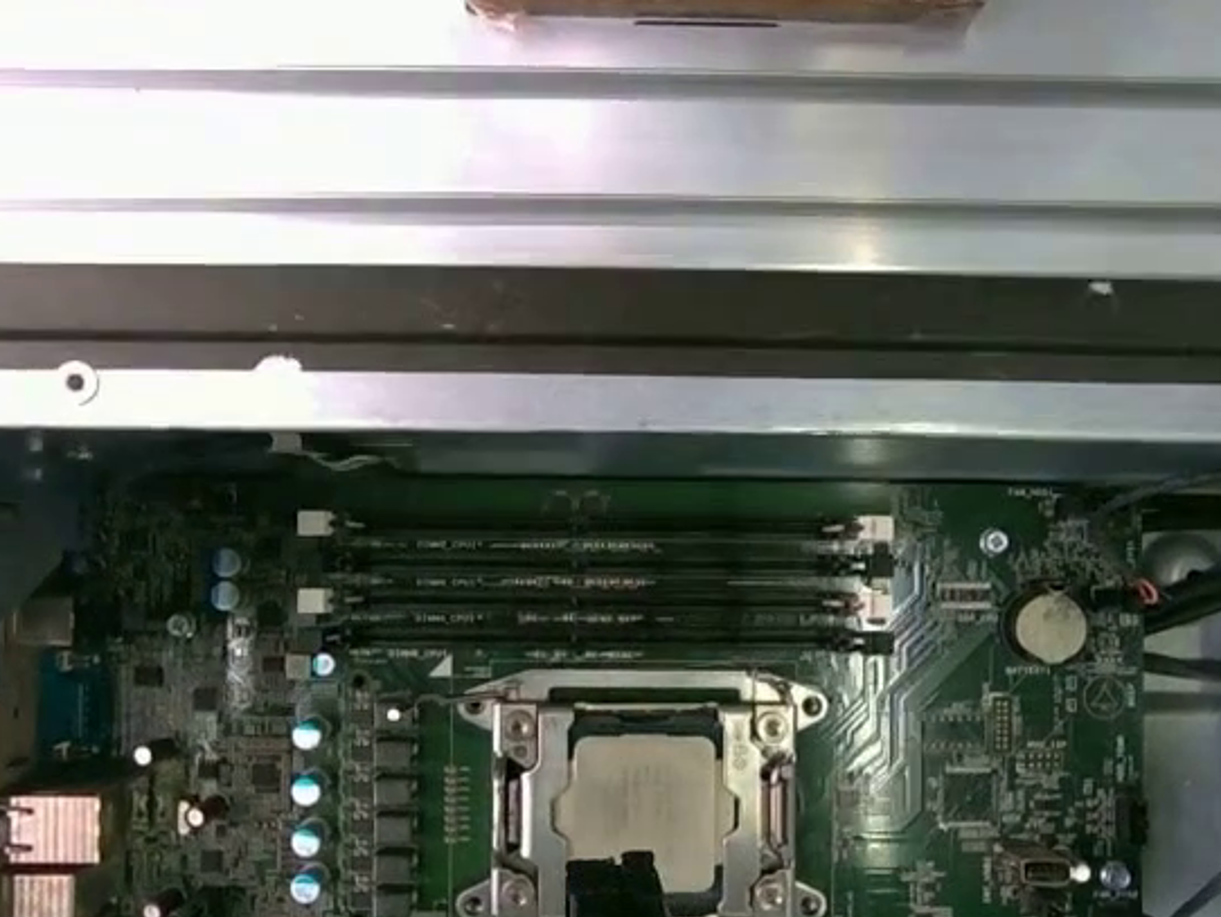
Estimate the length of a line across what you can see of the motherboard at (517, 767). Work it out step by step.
True size: about 30.2 cm
Edges: (37, 774), (1141, 759)
Size in pixels = sqrt((1141 - 37)^2 + (774 - 759)^2) = 1104 px
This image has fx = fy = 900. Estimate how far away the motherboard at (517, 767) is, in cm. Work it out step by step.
Distance = focal length * true size / size in pixels = 900 * 30.2 / 1104 = 24.6 cm
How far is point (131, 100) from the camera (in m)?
0.271
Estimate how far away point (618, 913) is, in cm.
13.4
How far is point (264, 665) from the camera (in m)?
0.247
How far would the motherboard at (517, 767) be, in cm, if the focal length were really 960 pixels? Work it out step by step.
Distance = focal length * true size / size in pixels = 960 * 30.2 / 1104 = 26.3 cm
